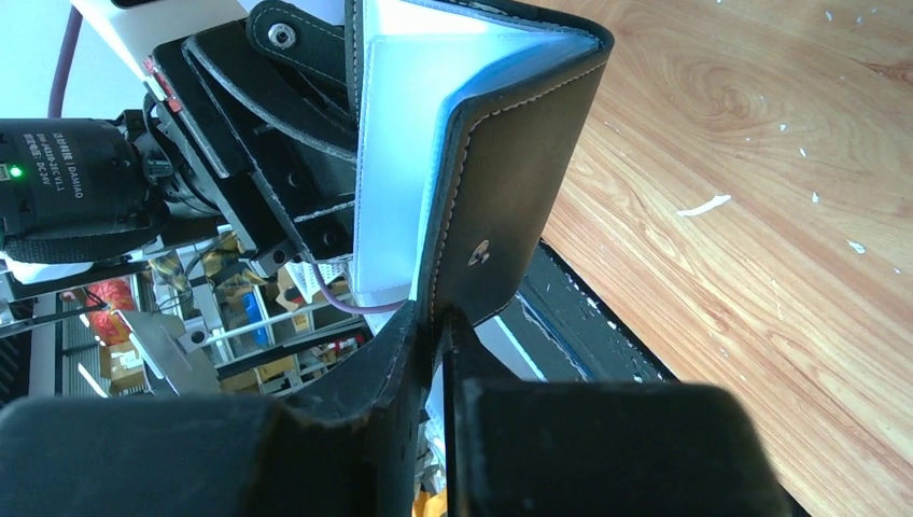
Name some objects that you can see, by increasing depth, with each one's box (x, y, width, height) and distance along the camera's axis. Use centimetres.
- metal shelving rack: [56, 274, 99, 122]; 398.7 cm
- cardboard box: [99, 341, 46, 53]; 403.2 cm

